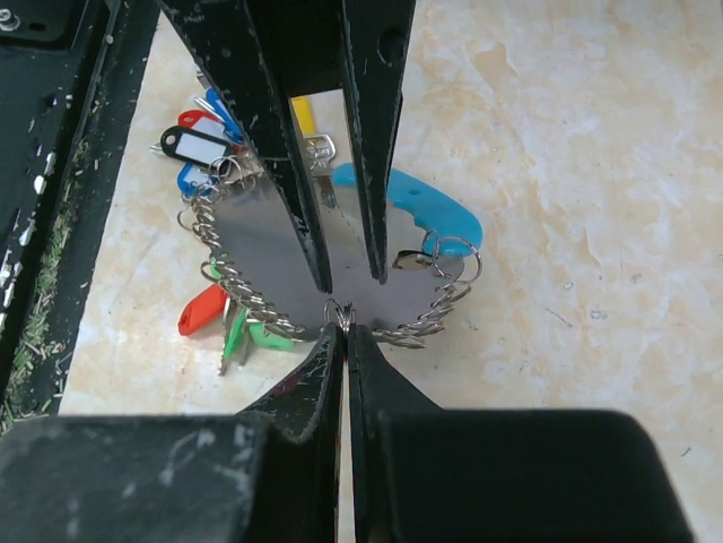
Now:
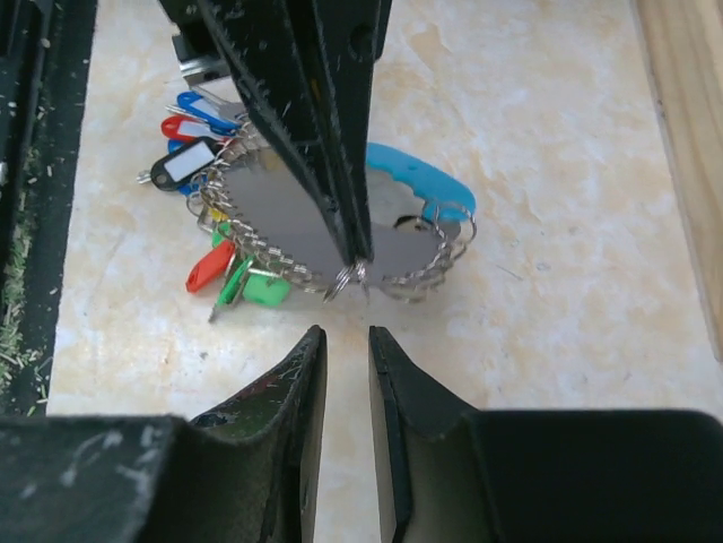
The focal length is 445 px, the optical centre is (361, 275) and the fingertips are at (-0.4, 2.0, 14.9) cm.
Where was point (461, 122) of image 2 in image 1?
[520, 149]
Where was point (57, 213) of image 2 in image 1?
[97, 207]
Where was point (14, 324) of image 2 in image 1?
[42, 313]
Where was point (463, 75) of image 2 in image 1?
[528, 98]
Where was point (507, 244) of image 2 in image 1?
[560, 286]
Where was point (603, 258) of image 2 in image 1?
[669, 312]
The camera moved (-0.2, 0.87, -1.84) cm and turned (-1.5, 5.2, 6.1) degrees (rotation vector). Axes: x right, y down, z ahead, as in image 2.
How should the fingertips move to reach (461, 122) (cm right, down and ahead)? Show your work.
Match in image 1: (520, 149)
Lens distortion: small
Without the rotation = (520, 149) rotated by (1.5, -5.2, -6.1) degrees = (462, 126)
Disparity in y = 126 - 122 = 4 px, too small to triangulate
Depth by eye ~ 32.5 cm
Right of the camera = (x - centre x) * depth / focal length = (461 - 361) * 32.5 / 445 = 7.3 cm
Down from the camera = (y - centre y) * depth / focal length = (122 - 275) * 32.5 / 445 = -11.2 cm
Offset = (right, down, depth) - fingertips = (7.3, -11.2, 32.5) - (-0.4, 2.0, 14.9) = (7.7, -13.2, 17.6) cm
Would closing now pinch that exact spot? no
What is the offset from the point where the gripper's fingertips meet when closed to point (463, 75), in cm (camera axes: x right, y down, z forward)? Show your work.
Match in image 1: (528, 98)
Lens distortion: small
Without the rotation = (528, 98) rotated by (1.5, -5.2, -6.1) degrees = (465, 75)
Disparity in x = 465 - 463 = 2 px, too small to triangulate
Depth by eye ~ 33.5 cm
Right of the camera ~ 7.8 cm
Down from the camera ~ -15.2 cm
Offset = (right, down, depth) - fingertips = (7.8, -15.2, 33.5) - (-0.4, 2.0, 14.9) = (8.2, -17.2, 18.6) cm
Would closing now pinch that exact spot? no
